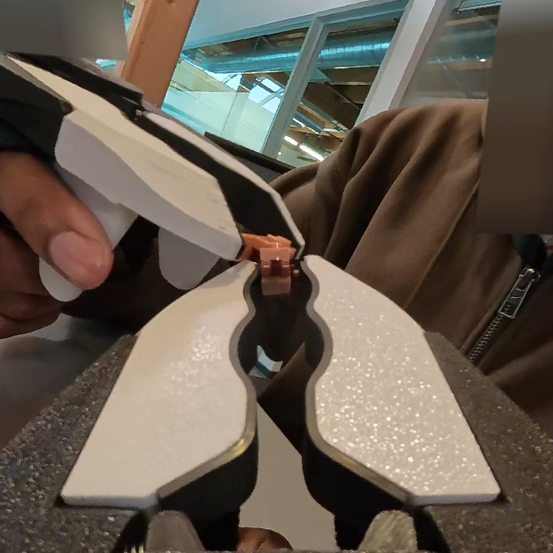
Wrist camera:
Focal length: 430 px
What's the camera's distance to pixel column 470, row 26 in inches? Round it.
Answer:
Close to 94 inches.
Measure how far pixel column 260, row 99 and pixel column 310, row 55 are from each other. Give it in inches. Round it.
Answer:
Looks like 42 inches.
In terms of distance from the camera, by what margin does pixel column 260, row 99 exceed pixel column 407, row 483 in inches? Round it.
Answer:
Roughly 165 inches.
